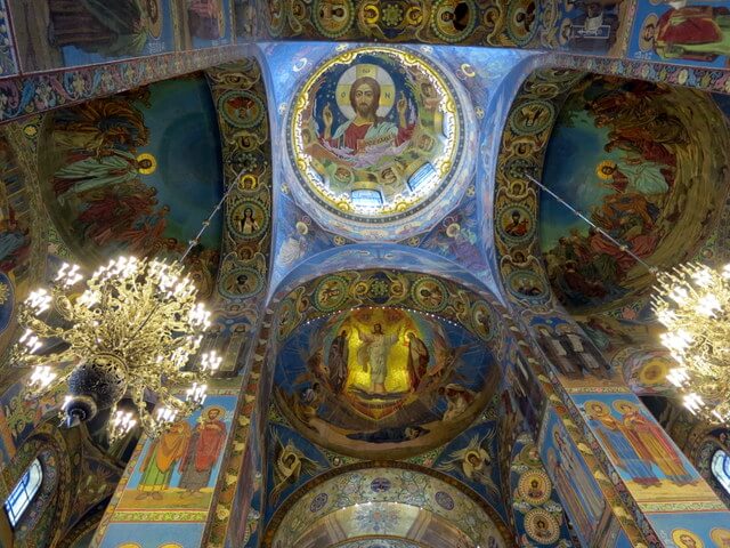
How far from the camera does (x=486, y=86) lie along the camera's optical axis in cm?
1088

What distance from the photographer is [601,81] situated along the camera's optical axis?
935cm

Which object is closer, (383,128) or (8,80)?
(8,80)

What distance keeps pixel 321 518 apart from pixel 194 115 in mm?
9349

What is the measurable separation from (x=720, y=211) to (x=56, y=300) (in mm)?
11181

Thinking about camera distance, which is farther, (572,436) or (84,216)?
(84,216)

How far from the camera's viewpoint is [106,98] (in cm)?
834

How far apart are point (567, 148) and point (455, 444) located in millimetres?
7266

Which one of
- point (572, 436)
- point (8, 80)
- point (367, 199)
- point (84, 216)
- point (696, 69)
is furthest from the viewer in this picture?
point (367, 199)

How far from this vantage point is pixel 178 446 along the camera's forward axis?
7227mm

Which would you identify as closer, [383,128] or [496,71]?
[496,71]

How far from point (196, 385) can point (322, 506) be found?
716cm

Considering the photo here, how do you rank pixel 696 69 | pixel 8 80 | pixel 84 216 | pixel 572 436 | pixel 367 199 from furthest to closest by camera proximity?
1. pixel 367 199
2. pixel 84 216
3. pixel 572 436
4. pixel 696 69
5. pixel 8 80

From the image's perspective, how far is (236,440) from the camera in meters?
7.62

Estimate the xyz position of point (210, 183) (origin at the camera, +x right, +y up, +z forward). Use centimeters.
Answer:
(-325, 191, 1055)

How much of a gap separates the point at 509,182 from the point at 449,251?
2055 millimetres

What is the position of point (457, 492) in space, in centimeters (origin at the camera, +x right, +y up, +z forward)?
(217, -511, 1173)

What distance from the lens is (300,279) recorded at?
11.3 meters

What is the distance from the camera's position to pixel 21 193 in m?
8.08

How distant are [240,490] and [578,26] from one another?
808 cm

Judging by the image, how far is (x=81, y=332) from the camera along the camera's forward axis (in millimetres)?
5309

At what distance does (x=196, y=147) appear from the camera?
397 inches

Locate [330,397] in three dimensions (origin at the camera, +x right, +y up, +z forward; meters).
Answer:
(-0.89, -3.16, 12.80)
